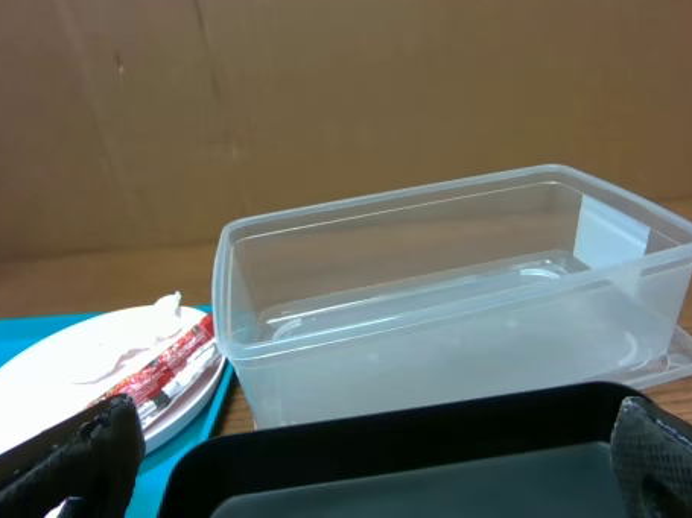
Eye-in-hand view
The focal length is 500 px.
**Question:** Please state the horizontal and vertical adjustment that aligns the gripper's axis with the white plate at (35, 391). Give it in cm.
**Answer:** Left: 26.6 centimetres and down: 19.3 centimetres

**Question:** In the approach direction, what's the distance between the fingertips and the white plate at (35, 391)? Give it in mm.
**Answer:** 225 millimetres

